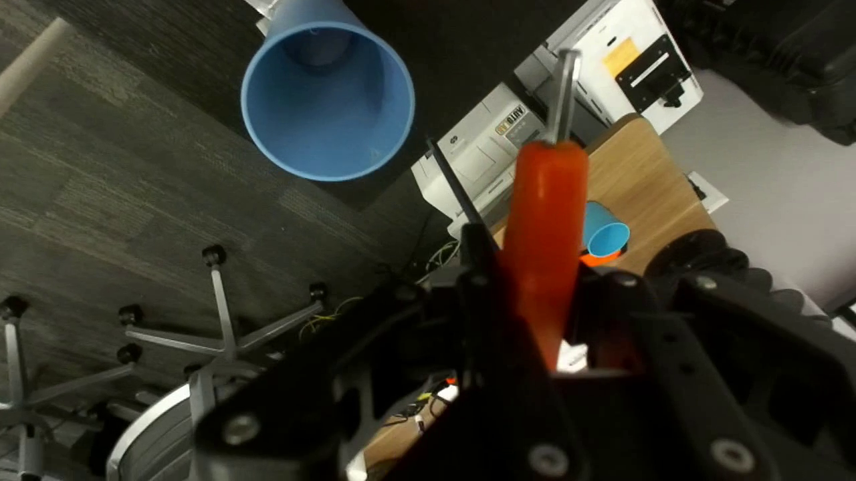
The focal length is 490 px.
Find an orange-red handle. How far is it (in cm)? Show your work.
Location: (539, 258)
Endpoints: (504, 245), (579, 258)
Size in the image = √((579 - 504)² + (258 - 245)²) = 76 px
Actual size ≈ 2.1 cm
Depth = focal length × actual size / size in the image = 490 × 2.1 / 76 = 13.5 cm
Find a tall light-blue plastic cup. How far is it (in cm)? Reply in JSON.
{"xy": [328, 99], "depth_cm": 34.3}
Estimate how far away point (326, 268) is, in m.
1.772
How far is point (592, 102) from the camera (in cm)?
112.7
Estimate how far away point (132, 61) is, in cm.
34.7
